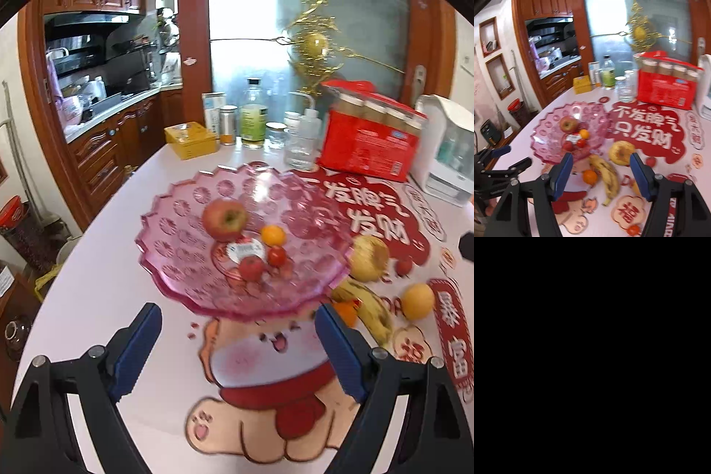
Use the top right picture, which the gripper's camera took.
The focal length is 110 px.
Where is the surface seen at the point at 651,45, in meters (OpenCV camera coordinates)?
(0.296, -0.393, 0.435)

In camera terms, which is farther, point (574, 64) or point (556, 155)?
point (574, 64)

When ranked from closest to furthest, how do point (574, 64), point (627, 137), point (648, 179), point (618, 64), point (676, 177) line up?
point (648, 179), point (676, 177), point (627, 137), point (618, 64), point (574, 64)

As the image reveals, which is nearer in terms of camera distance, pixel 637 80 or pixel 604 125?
pixel 604 125

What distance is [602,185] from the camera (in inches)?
9.73

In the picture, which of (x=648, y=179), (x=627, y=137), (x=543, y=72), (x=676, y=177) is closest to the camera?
(x=648, y=179)

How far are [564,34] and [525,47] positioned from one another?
1.343 meters

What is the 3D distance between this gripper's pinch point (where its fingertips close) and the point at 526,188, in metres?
0.091

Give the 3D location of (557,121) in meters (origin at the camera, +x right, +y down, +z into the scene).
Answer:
(-0.141, 0.011, 0.427)

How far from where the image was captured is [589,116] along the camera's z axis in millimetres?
417

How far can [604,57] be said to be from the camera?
525 mm

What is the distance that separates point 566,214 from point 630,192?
0.571ft

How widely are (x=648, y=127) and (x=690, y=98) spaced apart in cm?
25.8

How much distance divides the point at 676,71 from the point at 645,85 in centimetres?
15.4

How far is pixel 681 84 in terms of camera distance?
1.087 ft

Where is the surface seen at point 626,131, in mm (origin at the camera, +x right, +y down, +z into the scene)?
(116, 43, 373)

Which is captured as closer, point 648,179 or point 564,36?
point 648,179

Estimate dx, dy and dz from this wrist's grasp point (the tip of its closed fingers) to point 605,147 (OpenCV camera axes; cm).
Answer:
(2.9, 4.6, 21.1)

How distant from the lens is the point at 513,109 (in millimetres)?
1097

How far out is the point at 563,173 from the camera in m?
0.088

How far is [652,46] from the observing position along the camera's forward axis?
436 mm

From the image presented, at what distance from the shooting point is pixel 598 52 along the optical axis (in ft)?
2.058

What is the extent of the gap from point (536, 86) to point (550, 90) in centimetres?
28.7

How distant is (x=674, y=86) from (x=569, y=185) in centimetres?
51.6

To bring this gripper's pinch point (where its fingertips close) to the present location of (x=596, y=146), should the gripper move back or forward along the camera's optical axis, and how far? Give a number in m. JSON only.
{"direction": "forward", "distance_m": 0.138}

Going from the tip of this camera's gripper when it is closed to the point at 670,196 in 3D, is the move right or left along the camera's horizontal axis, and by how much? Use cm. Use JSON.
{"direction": "right", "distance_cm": 3.9}

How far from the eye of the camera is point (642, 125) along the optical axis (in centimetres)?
37.8
